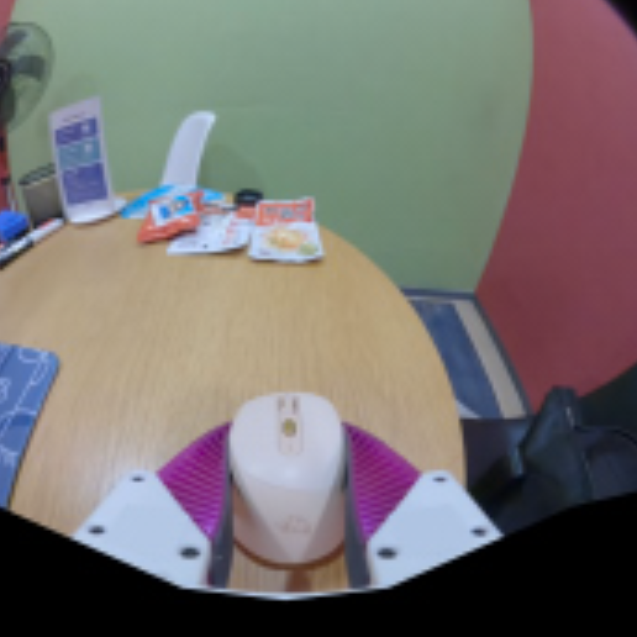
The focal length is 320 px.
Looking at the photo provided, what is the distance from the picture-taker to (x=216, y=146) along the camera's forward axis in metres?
1.04

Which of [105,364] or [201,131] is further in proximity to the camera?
[201,131]

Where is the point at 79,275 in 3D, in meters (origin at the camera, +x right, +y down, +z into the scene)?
(-0.278, -0.048, 0.302)

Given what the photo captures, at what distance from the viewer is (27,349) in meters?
0.21

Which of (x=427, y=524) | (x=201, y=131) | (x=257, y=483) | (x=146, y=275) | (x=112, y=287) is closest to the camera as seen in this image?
(x=427, y=524)

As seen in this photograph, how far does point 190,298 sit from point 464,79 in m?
1.25

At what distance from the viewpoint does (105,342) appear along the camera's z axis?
23.9 centimetres

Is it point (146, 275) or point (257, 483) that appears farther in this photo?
point (146, 275)

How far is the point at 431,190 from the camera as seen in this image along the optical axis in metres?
1.20

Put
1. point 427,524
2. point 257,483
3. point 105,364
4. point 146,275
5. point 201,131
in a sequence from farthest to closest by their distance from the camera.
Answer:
point 201,131 → point 146,275 → point 105,364 → point 257,483 → point 427,524

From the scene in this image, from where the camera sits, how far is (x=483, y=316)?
1.47m

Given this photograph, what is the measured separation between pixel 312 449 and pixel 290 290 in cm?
22.1

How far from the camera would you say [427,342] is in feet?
0.95

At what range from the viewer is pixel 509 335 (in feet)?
4.17

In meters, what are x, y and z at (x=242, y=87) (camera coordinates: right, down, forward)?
(-0.243, -0.805, 0.892)

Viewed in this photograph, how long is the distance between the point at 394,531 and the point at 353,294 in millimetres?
272

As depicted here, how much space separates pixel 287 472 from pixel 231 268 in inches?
10.62

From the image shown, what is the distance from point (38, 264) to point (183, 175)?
1.784 ft

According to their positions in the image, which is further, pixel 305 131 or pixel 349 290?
pixel 305 131

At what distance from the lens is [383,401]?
23.6 centimetres

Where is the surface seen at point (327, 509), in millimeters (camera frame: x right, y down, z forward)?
(5, 76, 113)

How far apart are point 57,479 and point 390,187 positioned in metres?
1.31

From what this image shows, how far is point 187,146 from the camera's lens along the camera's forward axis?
30.27 inches
